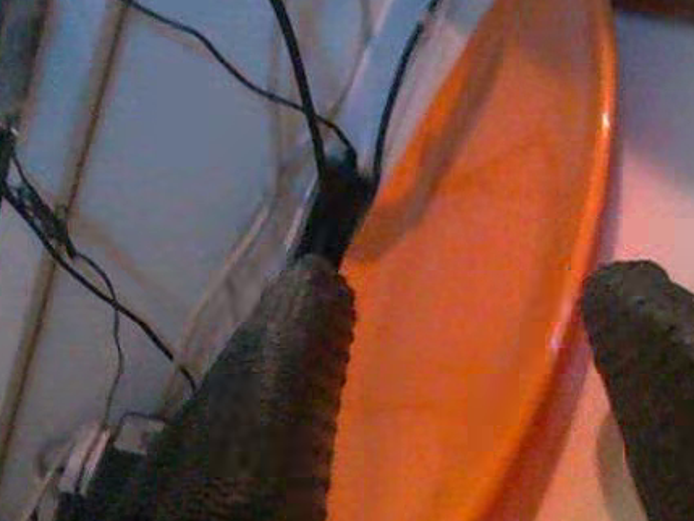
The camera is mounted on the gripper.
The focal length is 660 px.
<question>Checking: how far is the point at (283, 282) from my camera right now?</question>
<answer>about 9.5 cm</answer>
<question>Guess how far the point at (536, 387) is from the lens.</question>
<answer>about 12.3 cm</answer>
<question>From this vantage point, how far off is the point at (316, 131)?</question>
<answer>about 42.6 cm</answer>
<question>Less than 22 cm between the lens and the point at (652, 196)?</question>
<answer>yep</answer>
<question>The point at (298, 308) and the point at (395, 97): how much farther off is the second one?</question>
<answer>about 35.3 cm</answer>
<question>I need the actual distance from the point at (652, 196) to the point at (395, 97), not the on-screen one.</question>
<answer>about 33.4 cm</answer>
